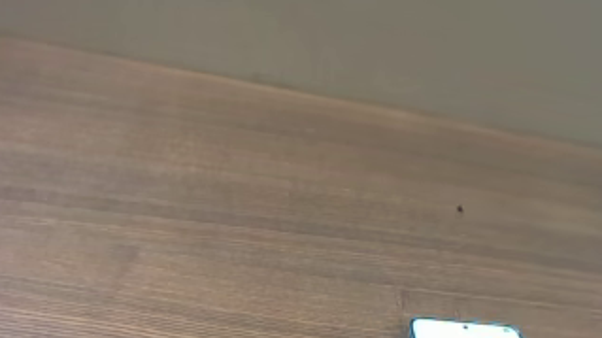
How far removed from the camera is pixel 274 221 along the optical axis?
42.5 cm

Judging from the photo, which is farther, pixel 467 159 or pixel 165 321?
pixel 467 159

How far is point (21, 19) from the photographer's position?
0.61m

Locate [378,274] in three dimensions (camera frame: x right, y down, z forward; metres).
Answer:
(0.051, 0.068, 0.394)

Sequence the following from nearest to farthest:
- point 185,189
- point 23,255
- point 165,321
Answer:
1. point 165,321
2. point 23,255
3. point 185,189

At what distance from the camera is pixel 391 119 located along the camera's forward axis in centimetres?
59.8

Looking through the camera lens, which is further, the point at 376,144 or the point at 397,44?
the point at 397,44

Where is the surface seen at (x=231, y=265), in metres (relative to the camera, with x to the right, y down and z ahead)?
(-0.042, 0.059, 0.379)

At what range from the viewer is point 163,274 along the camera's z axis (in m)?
0.36

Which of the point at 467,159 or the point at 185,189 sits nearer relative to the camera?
the point at 185,189

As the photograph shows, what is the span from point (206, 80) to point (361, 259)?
11.08 inches

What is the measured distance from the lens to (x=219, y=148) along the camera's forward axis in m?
0.50

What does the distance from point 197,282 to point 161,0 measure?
328mm

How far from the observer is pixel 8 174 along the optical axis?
420 millimetres

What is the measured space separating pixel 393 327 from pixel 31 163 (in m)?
0.27

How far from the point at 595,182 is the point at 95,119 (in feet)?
1.48

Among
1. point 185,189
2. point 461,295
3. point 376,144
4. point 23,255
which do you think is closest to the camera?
point 23,255

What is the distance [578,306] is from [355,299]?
15.7 cm

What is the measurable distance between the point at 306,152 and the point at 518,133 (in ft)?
0.81

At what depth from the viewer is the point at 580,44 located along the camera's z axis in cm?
58.4

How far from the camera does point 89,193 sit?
1.372 feet

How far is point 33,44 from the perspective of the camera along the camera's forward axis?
603 millimetres

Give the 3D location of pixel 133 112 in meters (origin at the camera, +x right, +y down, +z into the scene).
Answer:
(-0.139, -0.047, 0.524)
